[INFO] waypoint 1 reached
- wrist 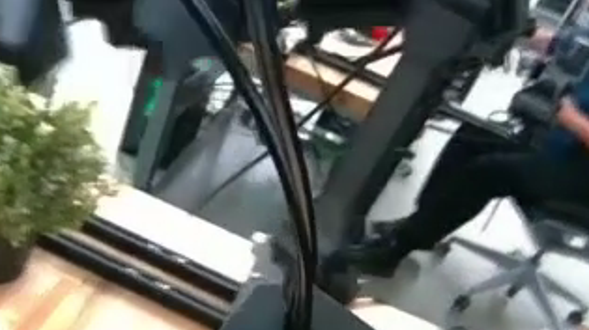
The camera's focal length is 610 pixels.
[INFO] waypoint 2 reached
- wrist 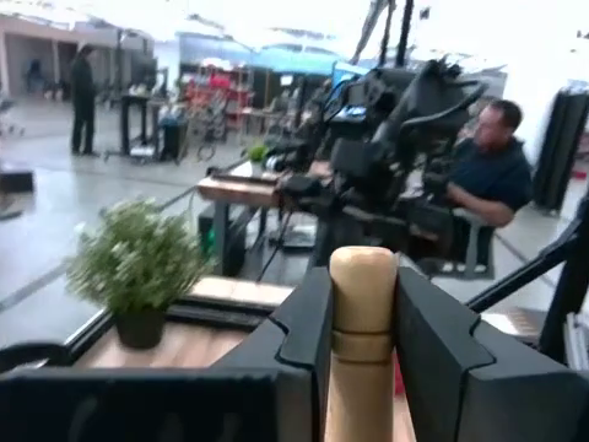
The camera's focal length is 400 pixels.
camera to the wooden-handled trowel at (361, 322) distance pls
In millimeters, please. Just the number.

94

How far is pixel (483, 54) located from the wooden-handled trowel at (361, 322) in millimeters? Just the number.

5091

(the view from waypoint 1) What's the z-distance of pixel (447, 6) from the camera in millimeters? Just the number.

543

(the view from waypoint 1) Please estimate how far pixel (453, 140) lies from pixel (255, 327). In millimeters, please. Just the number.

2035

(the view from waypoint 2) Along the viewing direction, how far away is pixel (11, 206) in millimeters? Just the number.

3737

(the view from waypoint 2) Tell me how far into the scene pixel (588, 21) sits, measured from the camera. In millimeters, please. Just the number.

4019

